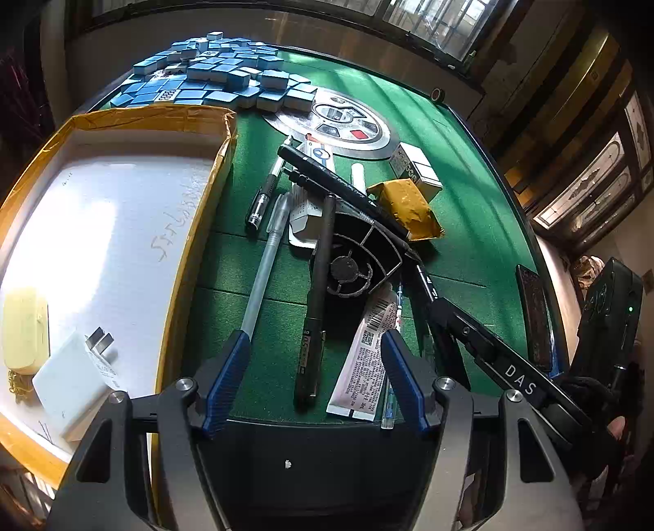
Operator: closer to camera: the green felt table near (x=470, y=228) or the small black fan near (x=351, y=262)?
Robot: the small black fan
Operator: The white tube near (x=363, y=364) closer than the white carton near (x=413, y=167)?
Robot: yes
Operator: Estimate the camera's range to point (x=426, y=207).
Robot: roughly 23.9 cm
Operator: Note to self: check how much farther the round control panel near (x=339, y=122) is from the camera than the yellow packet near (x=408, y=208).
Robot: roughly 9.4 cm
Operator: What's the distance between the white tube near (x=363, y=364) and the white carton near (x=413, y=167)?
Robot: roughly 22.8 cm
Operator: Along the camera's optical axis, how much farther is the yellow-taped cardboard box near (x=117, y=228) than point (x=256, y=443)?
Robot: roughly 3.5 cm
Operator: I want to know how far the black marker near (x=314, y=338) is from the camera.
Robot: roughly 15.2 cm
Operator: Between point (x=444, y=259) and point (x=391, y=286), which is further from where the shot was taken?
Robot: point (x=444, y=259)
